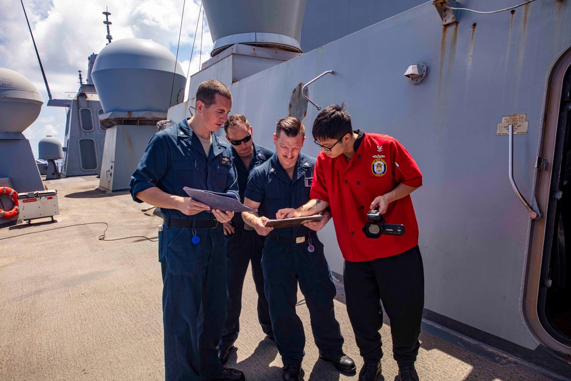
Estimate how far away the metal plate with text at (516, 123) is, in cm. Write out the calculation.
Edge pixels: (497, 125), (528, 123)
True size ≈ 19.9 cm
Apparent size = √((528 − 497)² + (125 − 123)²) = 31 px
Focal length ≈ 350 px
Depth = focal length × true size ÷ apparent size = 350 × 19.9 ÷ 31 = 224.7 cm
